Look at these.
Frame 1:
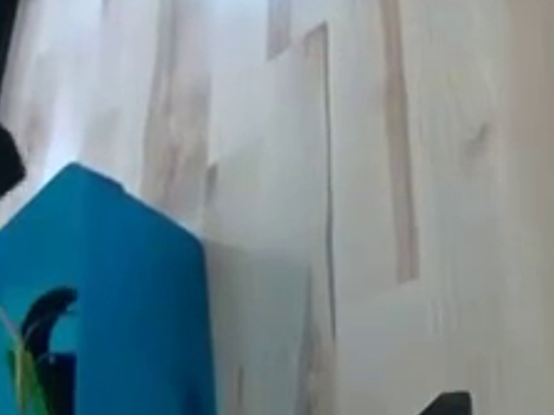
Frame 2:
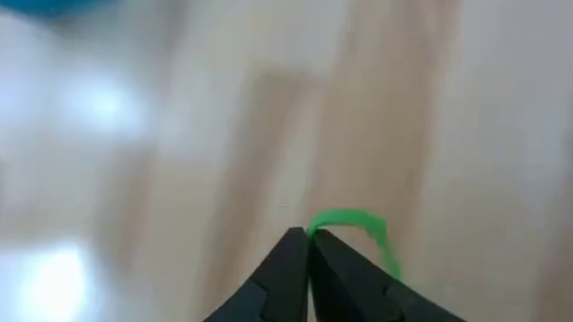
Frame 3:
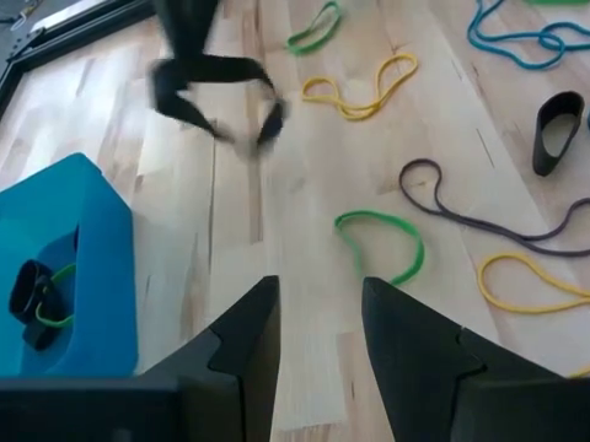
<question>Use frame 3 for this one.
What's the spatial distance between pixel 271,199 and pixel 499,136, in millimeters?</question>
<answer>They're about 170 mm apart.</answer>
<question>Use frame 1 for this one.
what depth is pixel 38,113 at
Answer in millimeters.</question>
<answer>Pixel 38,113 sits about 642 mm away.</answer>
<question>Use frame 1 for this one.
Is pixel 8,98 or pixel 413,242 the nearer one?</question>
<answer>That's pixel 413,242.</answer>
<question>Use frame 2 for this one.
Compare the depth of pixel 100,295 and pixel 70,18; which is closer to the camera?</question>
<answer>Pixel 100,295 is closest.</answer>
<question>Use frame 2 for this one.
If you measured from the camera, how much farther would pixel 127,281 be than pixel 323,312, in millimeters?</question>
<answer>Roughly 120 mm.</answer>
